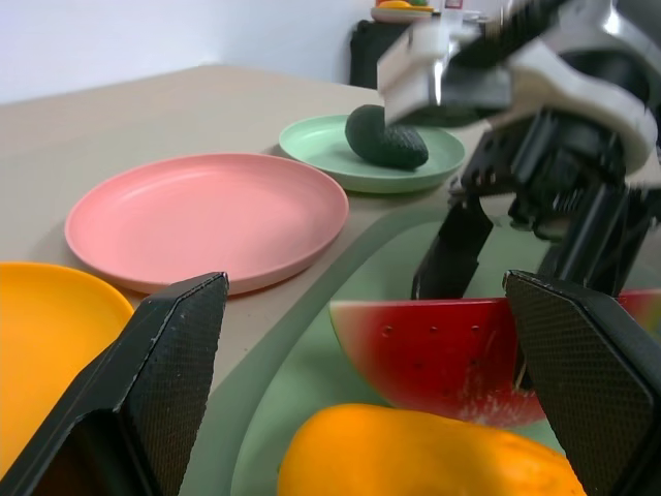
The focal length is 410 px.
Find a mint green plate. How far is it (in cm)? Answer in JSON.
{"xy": [315, 142], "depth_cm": 46.0}
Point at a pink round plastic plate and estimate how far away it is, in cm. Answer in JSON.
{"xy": [253, 217], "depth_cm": 31.9}
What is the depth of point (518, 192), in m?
0.16
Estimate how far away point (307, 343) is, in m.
0.21
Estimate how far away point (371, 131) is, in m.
0.39
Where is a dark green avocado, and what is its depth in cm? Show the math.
Position in the image: (394, 147)
Edge pixels: (349, 117), (420, 165)
Size in pixels = √((420 − 349)² + (165 − 117)²) = 86 px
Real size ≈ 8.6 cm
Distance from the camera = focal length × real size ÷ size in pixels = 410 × 8.6 ÷ 86 = 41.0 cm
